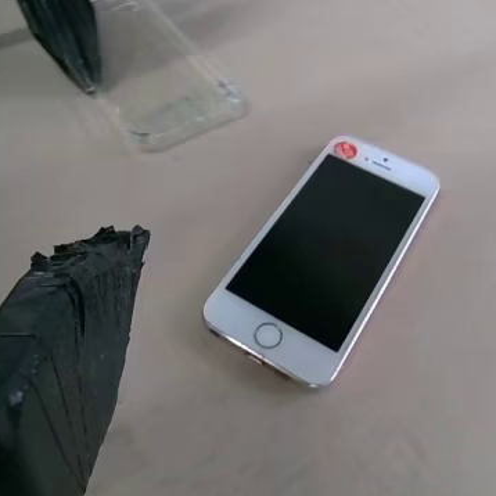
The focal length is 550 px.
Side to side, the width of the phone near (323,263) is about 5.6 cm.
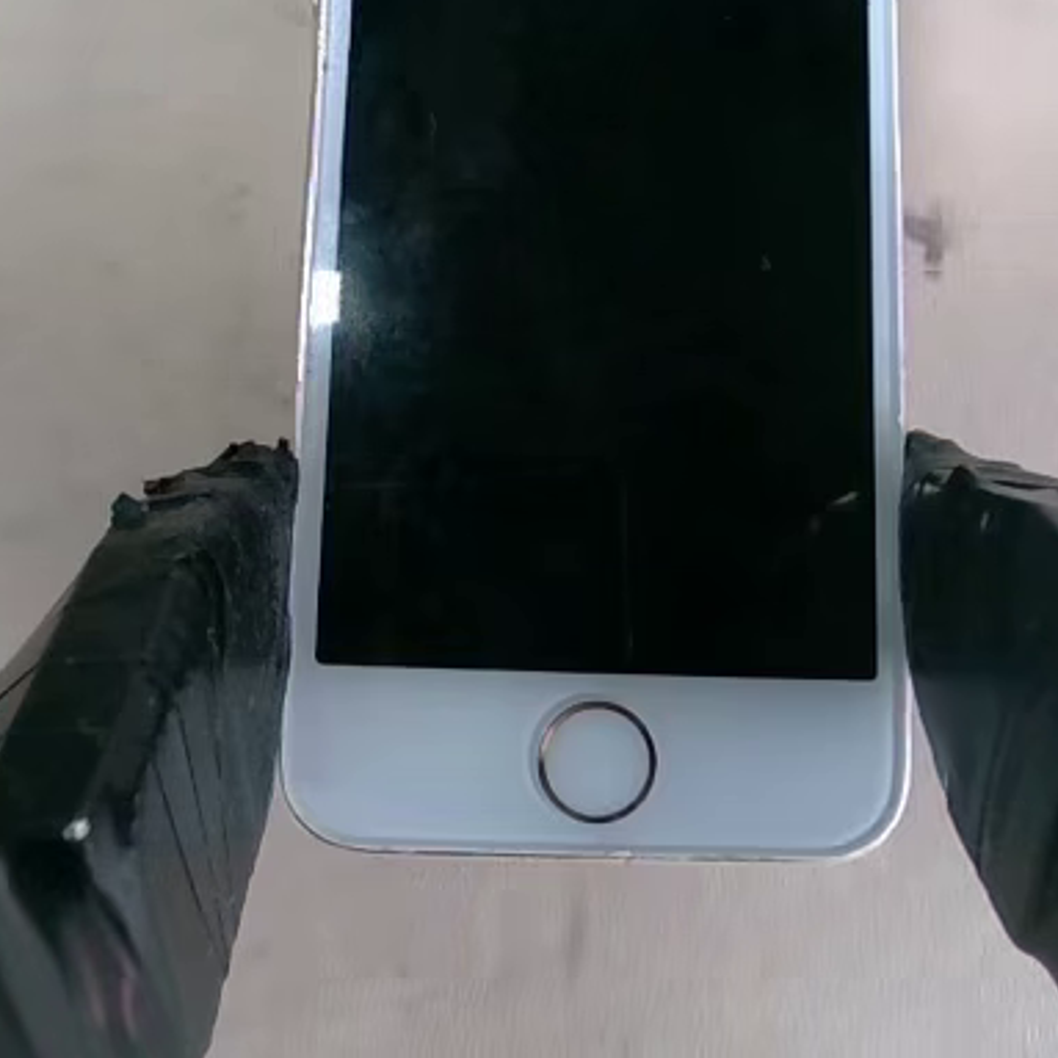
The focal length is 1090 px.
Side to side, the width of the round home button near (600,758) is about 1.1 cm.
